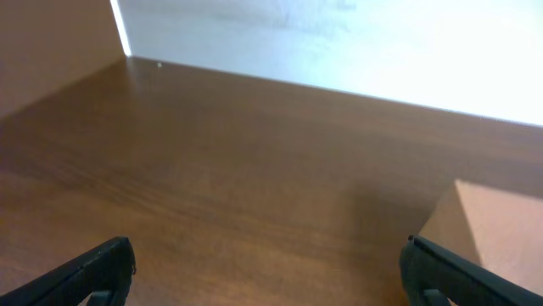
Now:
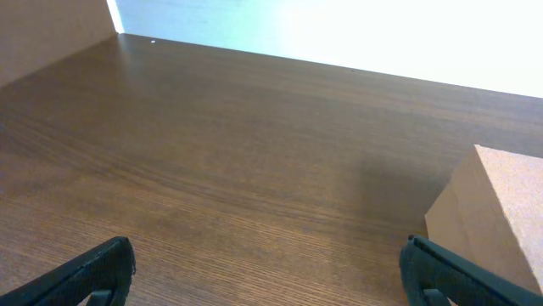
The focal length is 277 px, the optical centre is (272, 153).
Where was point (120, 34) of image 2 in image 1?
[128, 57]
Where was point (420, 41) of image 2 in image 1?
[412, 70]
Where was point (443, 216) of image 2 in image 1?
hidden
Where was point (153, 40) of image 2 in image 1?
[159, 63]
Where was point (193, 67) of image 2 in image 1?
[197, 91]
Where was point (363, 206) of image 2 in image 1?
[356, 232]
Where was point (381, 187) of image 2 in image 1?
[373, 213]
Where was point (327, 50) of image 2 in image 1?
[325, 76]
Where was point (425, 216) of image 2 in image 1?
hidden
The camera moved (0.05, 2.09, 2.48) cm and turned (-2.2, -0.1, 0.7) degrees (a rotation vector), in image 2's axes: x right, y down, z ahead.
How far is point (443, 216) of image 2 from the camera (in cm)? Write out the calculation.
In image 1: hidden, so can't triangulate
Depth by eye: about 25.2 cm
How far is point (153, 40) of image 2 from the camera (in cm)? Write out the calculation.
In image 1: (159, 63)
Lens distortion: small
Corrected for the turn = (159, 63) rotated by (2.2, 0.1, -0.7) degrees = (157, 53)
Parallax in y = 53 - 40 = 13 px
Pixels from centre = 53 - 153 = -100 px
Depth = (focal length * move down - pixels from centre * move ahead) / parallax = (277 * 2.09 - (-100) * 2.48) / 13 = (578.93 - (-248)) / 13 = 826.93 / 13 = 63.6 cm
